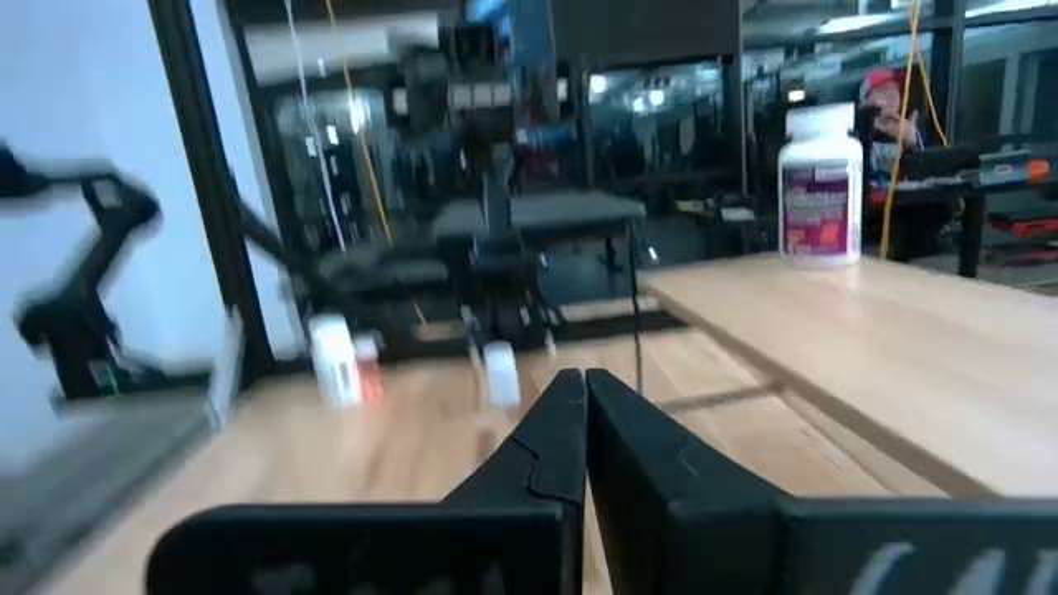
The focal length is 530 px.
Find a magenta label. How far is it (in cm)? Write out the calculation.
Position in the image: (814, 184)
Endpoints: (815, 166), (815, 253)
Size in pixels = 253 - 166 = 87 px
Physical size ≈ 7.3 cm
Distance from the camera = focal length · physical size / size in pixels = 530 · 7.3 / 87 = 44.5 cm
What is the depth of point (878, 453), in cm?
43.8
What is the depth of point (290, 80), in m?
3.43
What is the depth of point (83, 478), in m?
0.55
